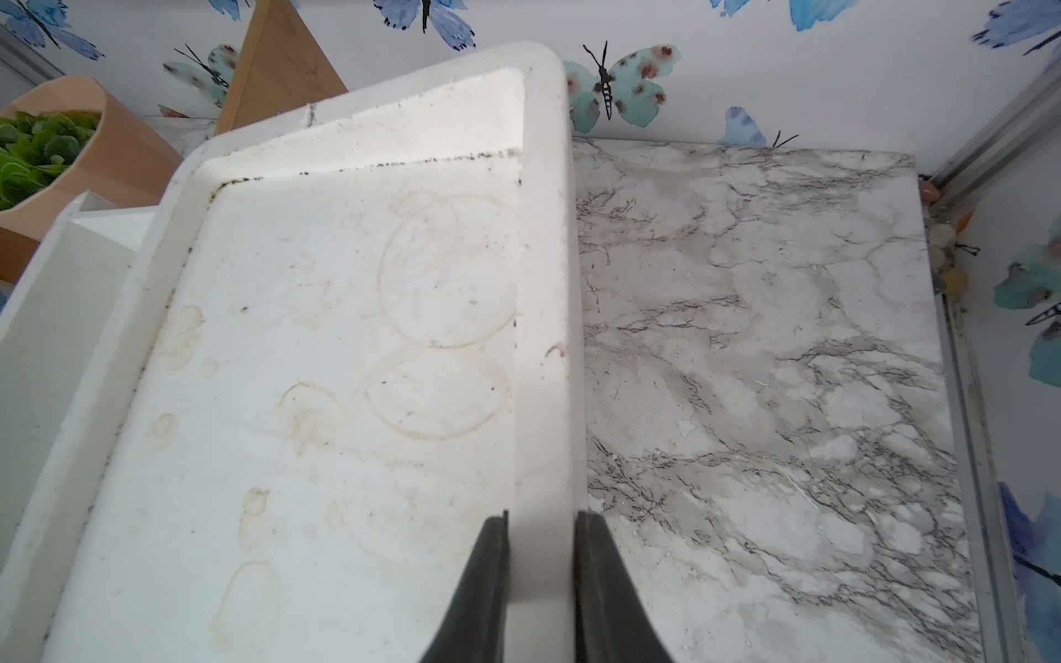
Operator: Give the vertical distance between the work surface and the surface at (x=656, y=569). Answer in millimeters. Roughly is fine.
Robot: 0 mm
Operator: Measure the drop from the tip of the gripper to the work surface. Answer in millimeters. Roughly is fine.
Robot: 259 mm
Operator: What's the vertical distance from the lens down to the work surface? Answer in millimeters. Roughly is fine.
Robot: 364 mm
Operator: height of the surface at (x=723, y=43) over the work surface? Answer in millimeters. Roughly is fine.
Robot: 99 mm
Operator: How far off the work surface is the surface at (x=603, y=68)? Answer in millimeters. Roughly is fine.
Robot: 74 mm
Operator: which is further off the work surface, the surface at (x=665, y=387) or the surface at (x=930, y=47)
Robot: the surface at (x=930, y=47)
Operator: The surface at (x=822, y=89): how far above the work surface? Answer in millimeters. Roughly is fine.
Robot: 61 mm
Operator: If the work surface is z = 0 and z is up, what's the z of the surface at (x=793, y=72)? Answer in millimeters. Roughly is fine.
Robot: 76 mm
